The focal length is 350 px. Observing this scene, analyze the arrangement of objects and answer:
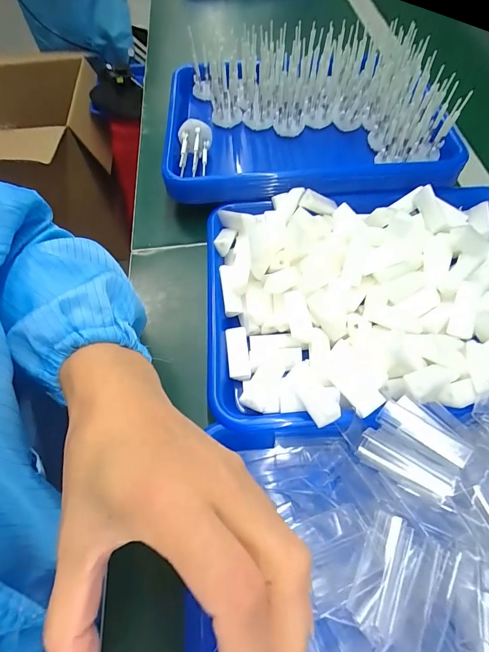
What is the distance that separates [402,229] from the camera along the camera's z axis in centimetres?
32.6

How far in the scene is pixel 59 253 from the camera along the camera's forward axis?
9.54 inches

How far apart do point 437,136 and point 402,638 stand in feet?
1.447

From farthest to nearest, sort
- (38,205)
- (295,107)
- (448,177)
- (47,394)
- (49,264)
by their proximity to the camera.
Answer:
(295,107) > (448,177) > (38,205) > (49,264) > (47,394)

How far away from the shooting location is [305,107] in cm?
42.4

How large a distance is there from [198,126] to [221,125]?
69 mm

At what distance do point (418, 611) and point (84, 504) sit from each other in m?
0.205

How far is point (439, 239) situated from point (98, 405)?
32.8 cm

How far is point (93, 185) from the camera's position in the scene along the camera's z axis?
1033 millimetres

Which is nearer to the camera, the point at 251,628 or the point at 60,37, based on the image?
the point at 251,628

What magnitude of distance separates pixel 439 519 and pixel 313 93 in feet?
1.485

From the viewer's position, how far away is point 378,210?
0.331 metres

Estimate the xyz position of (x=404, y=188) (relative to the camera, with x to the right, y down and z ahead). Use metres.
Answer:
(0.175, -0.150, 0.383)

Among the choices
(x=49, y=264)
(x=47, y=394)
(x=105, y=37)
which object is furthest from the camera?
(x=105, y=37)

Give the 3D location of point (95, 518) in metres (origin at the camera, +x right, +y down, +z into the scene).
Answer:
(-0.060, 0.077, 0.141)

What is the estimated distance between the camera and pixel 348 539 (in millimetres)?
214

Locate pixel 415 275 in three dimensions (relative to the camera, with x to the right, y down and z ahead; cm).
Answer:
(15.6, -4.6, 31.9)

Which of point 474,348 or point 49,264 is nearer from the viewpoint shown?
point 49,264

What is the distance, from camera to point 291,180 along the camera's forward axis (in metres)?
0.369

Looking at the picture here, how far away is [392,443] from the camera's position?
0.234m

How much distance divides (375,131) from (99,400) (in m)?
0.419

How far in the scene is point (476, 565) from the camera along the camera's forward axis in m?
0.207

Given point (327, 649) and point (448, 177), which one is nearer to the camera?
point (327, 649)
